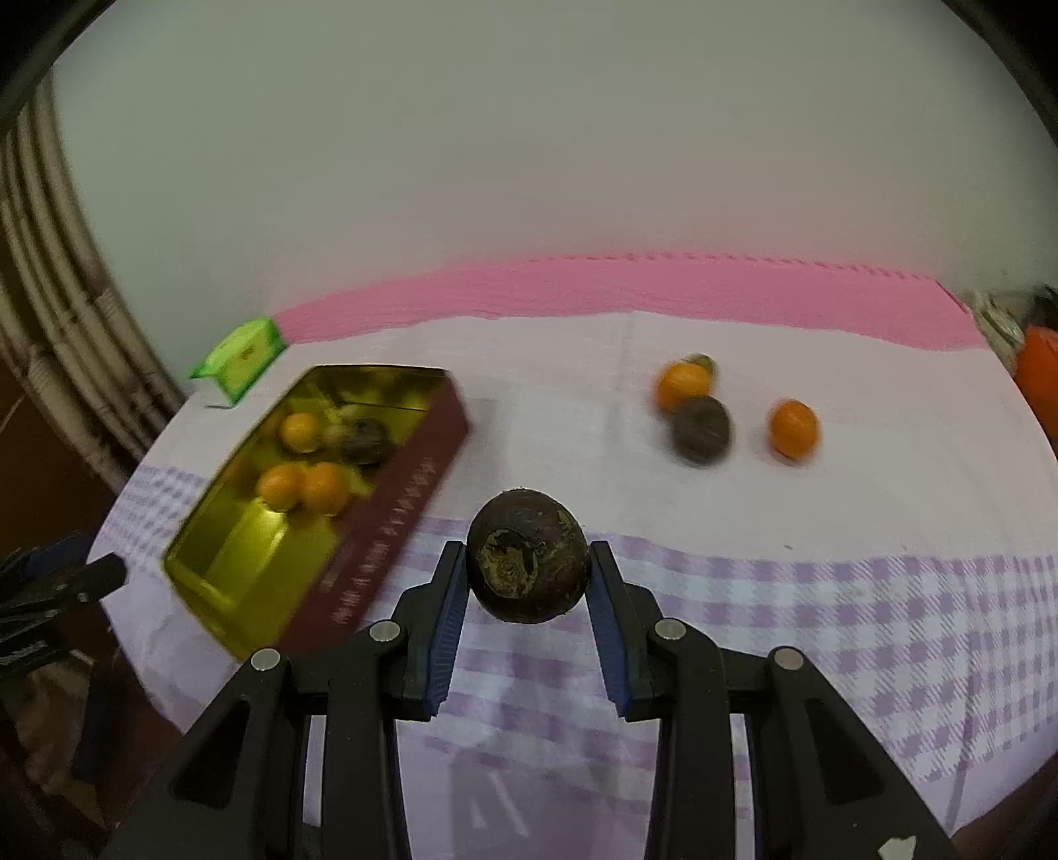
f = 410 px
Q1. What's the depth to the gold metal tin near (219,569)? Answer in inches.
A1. Depth: 10.2in.

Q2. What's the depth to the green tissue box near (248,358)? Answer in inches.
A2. Depth: 18.1in.

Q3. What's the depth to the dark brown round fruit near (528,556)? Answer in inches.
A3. Depth: 4.2in.

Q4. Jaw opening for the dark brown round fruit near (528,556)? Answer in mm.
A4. About 35mm across.

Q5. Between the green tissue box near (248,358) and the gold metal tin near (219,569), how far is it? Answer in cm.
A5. 32.7cm

